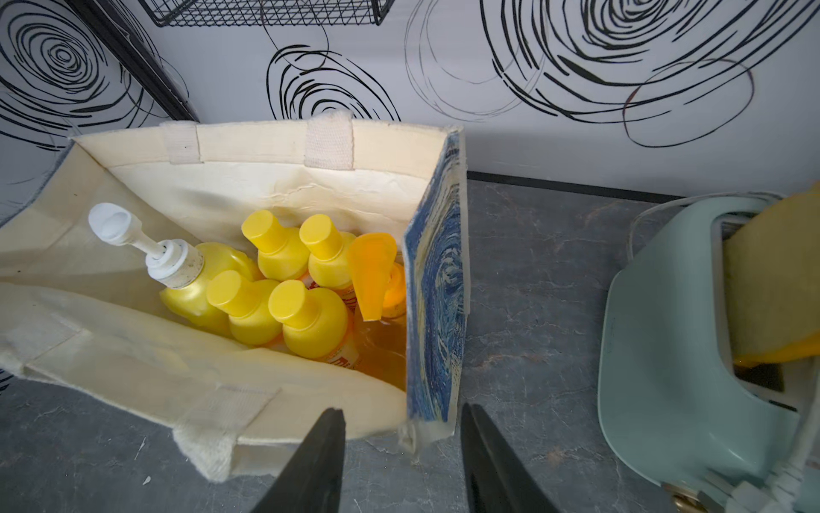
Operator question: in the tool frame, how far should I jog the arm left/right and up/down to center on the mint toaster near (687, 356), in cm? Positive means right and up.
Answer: (21.0, -6.9)
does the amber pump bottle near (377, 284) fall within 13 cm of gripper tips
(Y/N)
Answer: Y
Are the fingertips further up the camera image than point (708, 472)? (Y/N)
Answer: Y
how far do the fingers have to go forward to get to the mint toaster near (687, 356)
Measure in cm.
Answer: 9.7
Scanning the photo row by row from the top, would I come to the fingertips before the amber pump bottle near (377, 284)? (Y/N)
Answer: N
